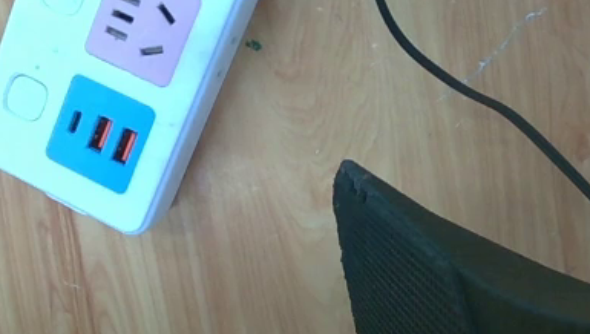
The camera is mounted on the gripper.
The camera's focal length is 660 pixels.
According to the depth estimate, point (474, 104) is 241mm from the camera.
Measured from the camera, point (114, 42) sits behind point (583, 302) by 140mm.
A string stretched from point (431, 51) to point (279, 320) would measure 118mm.
